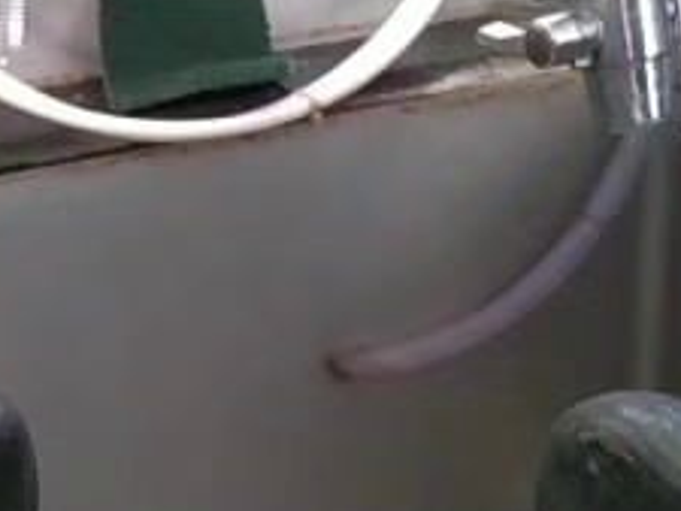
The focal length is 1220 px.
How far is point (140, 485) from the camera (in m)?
0.452
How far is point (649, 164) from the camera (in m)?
0.453
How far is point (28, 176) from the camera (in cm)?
39.8
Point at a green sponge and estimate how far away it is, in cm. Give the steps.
Position in the image: (186, 37)
Opposite edges: (101, 45), (273, 45)
Apparent size = 273 − 101 = 172 px
Actual size ≈ 6.2 cm
Distance from the camera = focal length × actual size ÷ apparent size = 1220 × 6.2 ÷ 172 = 44.0 cm
